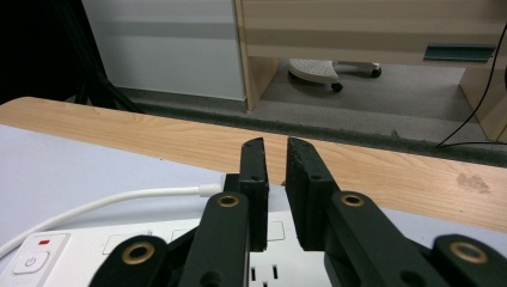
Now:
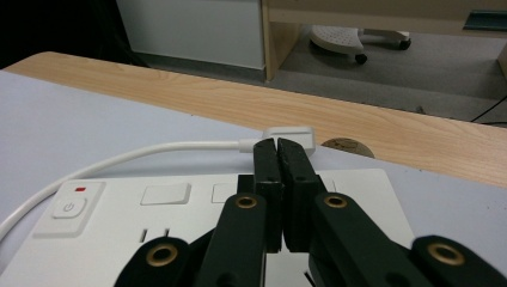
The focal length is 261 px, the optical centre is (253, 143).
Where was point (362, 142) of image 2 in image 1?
hidden
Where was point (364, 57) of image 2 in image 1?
[339, 86]
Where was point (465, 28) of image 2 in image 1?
[425, 58]
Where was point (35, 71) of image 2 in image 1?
[11, 117]
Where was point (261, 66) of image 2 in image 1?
[242, 97]
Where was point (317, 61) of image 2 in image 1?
[296, 91]
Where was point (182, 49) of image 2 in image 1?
[165, 84]
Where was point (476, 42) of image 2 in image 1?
[439, 69]
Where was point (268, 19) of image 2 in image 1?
[246, 54]
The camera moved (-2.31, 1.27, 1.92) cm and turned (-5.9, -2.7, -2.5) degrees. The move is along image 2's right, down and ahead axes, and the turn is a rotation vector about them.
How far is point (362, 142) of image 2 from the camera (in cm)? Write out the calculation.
In image 1: hidden, so can't triangulate
Depth ≈ 24.5 cm
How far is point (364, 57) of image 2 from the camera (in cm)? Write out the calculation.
In image 1: (339, 86)
Lens distortion: small
Corrected for the turn = (339, 86) rotated by (5.9, 2.7, 2.5) degrees = (359, 60)
Disparity in x = 359 - 364 = -5 px, too small to triangulate
Depth ≈ 154.1 cm
